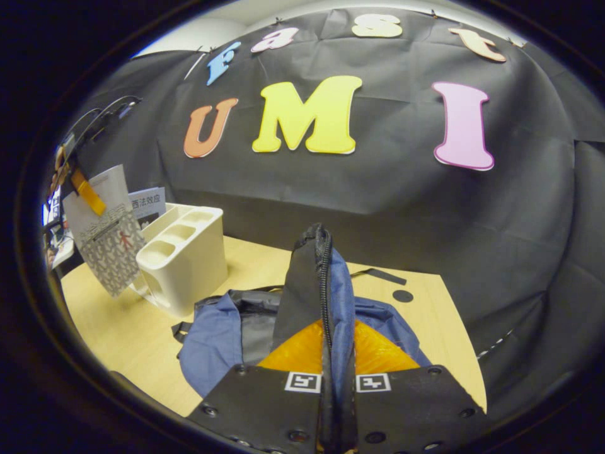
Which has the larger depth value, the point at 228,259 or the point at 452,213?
point at 228,259
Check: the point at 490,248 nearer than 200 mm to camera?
no
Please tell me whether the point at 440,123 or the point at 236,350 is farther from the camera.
point at 440,123
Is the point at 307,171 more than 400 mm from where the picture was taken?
yes
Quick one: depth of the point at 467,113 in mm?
327
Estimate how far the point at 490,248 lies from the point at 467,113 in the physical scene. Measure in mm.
433
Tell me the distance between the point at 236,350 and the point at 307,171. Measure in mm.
536
